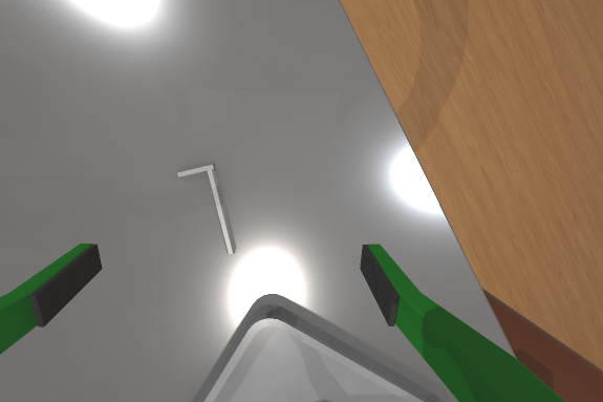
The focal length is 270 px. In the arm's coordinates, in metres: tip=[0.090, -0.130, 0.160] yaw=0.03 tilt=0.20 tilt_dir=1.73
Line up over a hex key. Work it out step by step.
Hex key: at (216, 198)
Where the gripper would land: (255, 203)
Offset right in the picture ≈ -0.029 m
Offset up in the picture ≈ 0.005 m
Picture right, in the arm's axes = (cos(yaw), sin(yaw)) = (cos(0.03), sin(0.03)) = (1.000, 0.030)
Picture up, in the arm's axes = (-sin(yaw), cos(yaw)) = (-0.030, 1.000)
Move = offset right × picture right + offset up × picture up = -0.029 × (1.000, 0.030) + 0.005 × (-0.030, 1.000) = (-0.029, 0.004) m
New position = tip + move = (0.090, -0.130) + (-0.029, 0.004) = (0.061, -0.126) m
Distance to move = √((-0.029)² + 0.004²) = 0.029 m
Already lined up (within 0.02 m)? 0.029 ≥ 0.02, so no
